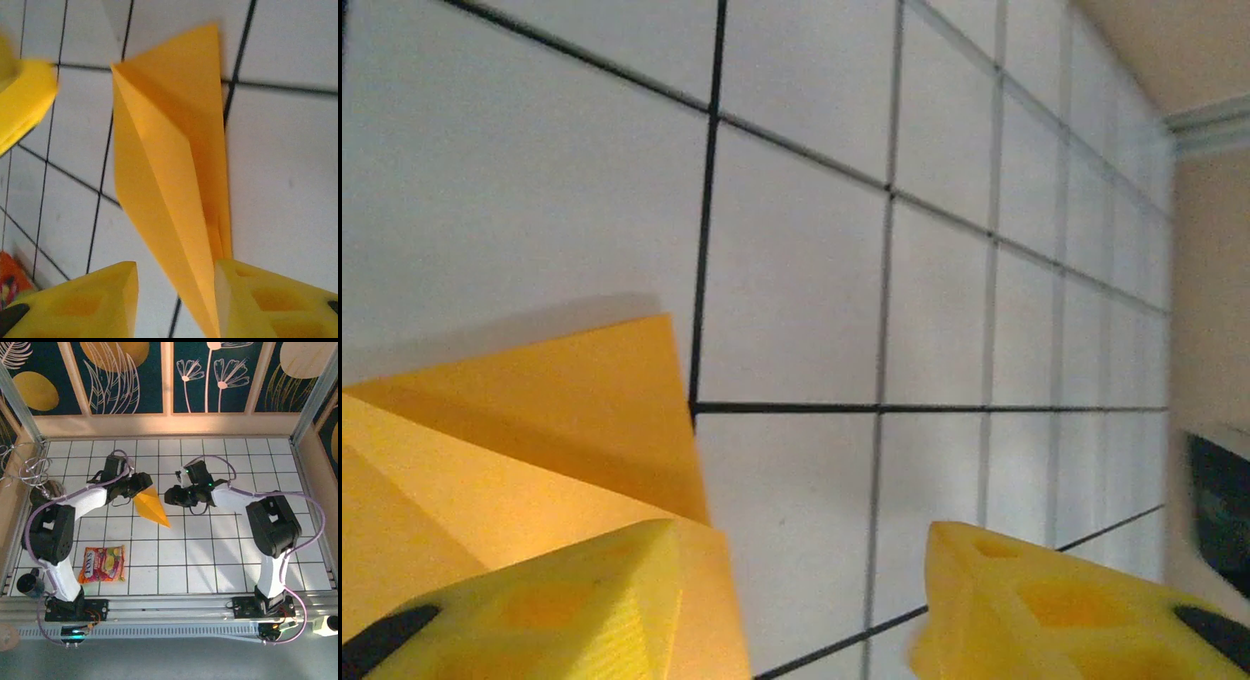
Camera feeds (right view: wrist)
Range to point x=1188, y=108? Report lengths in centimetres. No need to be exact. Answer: 60
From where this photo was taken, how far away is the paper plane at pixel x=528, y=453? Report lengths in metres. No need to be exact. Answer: 0.15
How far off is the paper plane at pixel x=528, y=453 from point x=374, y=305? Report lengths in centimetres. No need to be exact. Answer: 5
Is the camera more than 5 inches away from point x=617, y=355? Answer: yep
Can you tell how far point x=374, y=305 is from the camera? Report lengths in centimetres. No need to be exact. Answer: 13
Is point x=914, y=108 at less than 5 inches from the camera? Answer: nope
